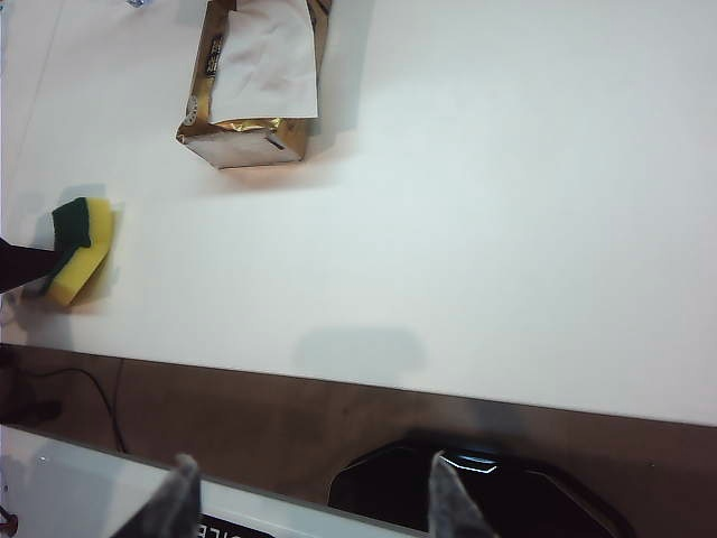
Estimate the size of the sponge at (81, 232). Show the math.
Real size ≈ 10.2 cm
Edges: (75, 297), (85, 198)
Size in pixels = √((85 − 75)² + (297 − 198)²) = 100 px
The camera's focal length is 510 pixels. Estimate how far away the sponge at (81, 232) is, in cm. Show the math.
Distance = focal length × real size / size in pixels = 510 × 10.2 / 100 = 52.0 cm
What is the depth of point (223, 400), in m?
1.35
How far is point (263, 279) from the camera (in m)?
0.42
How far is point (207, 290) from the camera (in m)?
0.44
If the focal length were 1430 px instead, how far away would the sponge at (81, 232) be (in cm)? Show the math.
Distance = focal length × real size / size in pixels = 1430 × 10.2 / 100 = 145.9 cm
